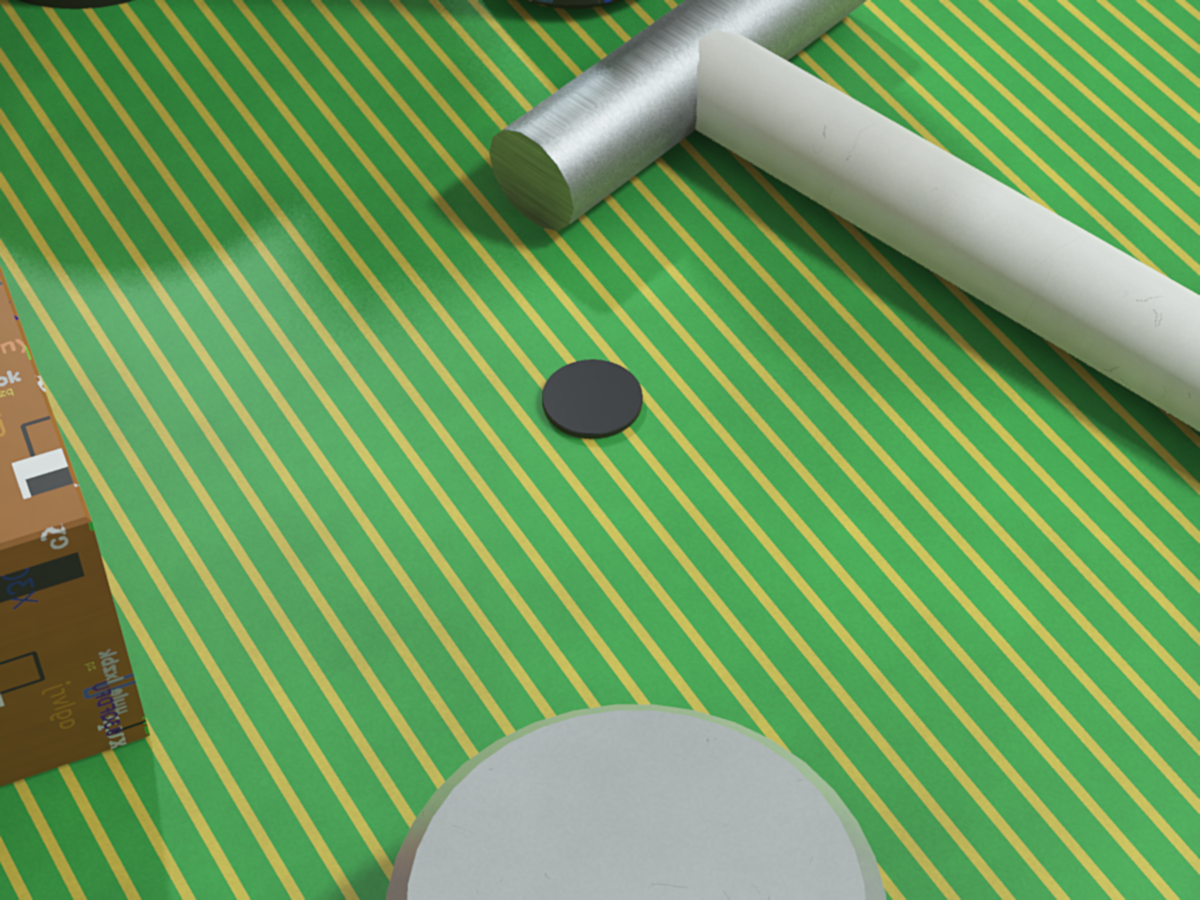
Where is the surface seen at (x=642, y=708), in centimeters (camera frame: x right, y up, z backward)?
(0.8, -4.6, -41.7)

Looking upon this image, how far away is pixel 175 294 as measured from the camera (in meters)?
0.532

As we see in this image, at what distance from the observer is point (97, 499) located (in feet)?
1.617

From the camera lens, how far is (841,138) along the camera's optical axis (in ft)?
1.737

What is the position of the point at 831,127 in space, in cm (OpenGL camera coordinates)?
(5.3, 7.3, -53.1)

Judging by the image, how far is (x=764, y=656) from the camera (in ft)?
1.527

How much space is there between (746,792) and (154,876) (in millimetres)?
114

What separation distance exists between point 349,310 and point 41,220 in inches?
3.16

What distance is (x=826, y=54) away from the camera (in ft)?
1.921

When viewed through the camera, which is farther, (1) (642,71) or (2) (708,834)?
(1) (642,71)

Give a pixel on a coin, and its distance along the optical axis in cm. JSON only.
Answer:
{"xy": [592, 399], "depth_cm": 50.8}

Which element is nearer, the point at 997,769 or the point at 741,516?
the point at 997,769

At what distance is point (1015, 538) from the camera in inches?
19.08

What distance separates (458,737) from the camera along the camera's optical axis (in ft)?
1.487

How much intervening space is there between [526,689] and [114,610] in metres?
0.085

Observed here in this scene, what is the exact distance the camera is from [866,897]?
0.391 meters

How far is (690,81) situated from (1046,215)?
9.1cm

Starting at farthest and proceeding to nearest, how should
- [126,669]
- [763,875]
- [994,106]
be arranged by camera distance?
1. [994,106]
2. [126,669]
3. [763,875]
